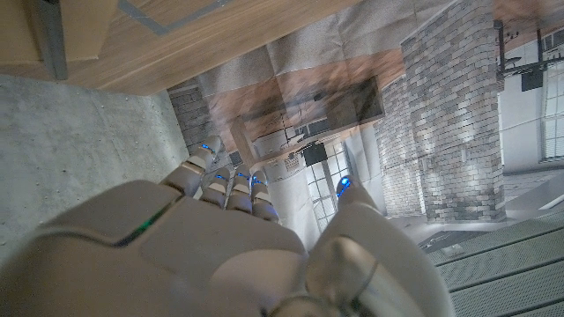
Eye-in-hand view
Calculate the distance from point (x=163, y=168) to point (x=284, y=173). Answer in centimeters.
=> 36.6
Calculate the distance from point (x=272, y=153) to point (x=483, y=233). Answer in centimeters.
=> 81.3
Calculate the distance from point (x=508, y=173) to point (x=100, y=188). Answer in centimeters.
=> 117.6
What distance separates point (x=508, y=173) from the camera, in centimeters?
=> 66.9
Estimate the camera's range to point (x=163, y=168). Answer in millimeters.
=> 587
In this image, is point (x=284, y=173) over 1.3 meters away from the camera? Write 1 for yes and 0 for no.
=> 0
